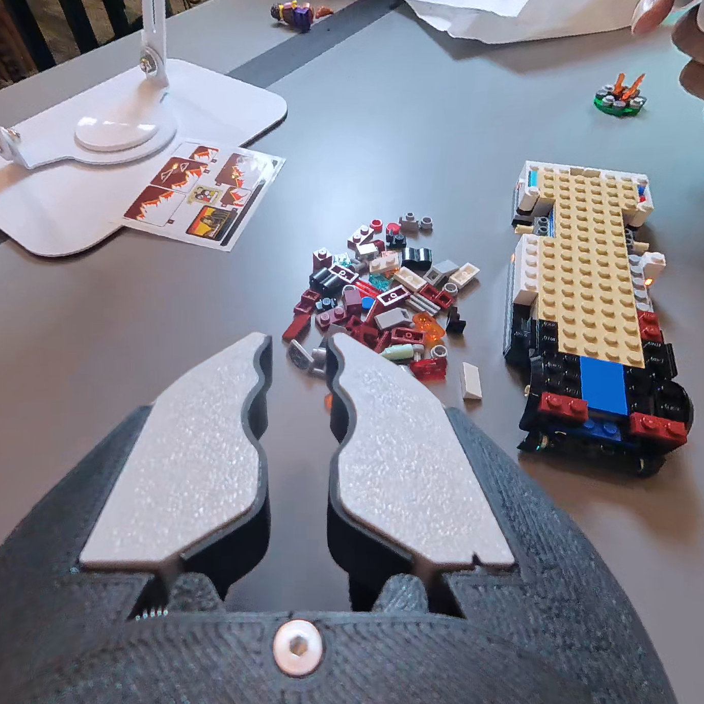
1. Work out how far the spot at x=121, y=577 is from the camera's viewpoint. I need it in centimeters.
5.6
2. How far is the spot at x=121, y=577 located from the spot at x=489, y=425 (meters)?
0.158
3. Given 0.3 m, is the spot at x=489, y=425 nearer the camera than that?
yes
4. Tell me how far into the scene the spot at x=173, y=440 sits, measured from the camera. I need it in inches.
3.2
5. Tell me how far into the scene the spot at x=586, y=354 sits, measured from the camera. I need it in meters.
0.186
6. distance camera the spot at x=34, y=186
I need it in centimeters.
25.9
